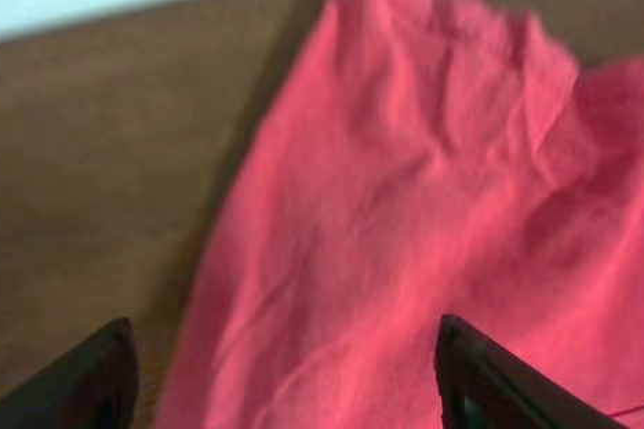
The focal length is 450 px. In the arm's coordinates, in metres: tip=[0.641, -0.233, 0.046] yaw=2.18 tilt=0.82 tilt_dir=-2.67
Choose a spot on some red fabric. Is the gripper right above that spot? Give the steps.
Red fabric: pixel (479, 182)
Spot straight below the gripper: (263, 342)
Offset right in the picture ~ 0.077 m
Offset up in the picture ~ 0.055 m
Picture right, in the arm's axes = (cos(yaw), sin(yaw)) = (cos(2.18), sin(2.18)) = (-0.572, 0.820)
Picture up, in the arm's axes = (-sin(yaw), cos(yaw)) = (-0.820, -0.572)
Move = offset right * picture right + offset up * picture up = 0.077 * (-0.572, 0.820) + 0.055 * (-0.820, -0.572) = (-0.089, 0.032) m
Target = tip + move = (0.641, -0.233) + (-0.089, 0.032) = (0.552, -0.201) m
Distance to move = sqrt((-0.089)**2 + 0.032**2) = 0.095 m
Lined up (within 0.02 m)? 0.095 >= 0.02, so no
